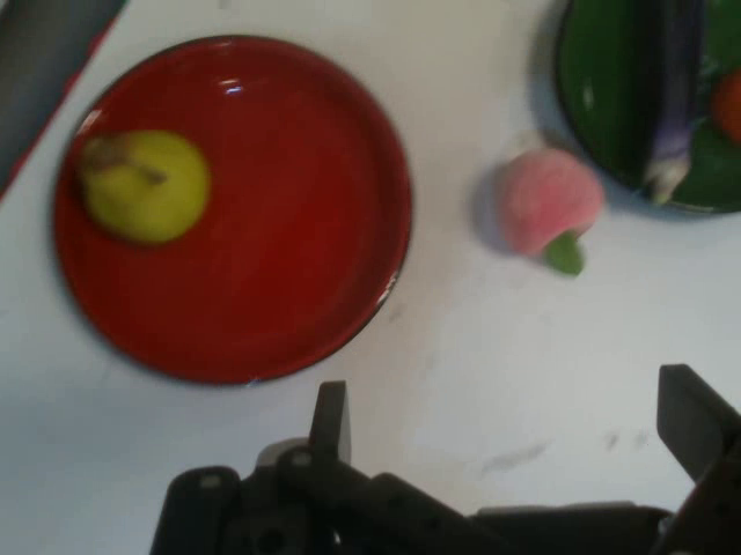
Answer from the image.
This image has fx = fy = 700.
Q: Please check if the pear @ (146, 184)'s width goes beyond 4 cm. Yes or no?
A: yes
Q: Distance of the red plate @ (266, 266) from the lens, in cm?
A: Maybe 49.7 cm.
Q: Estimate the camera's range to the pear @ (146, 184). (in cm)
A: Roughly 45.4 cm from the viewpoint.
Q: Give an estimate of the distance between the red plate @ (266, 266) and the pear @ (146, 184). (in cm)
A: Approximately 9.8 cm.
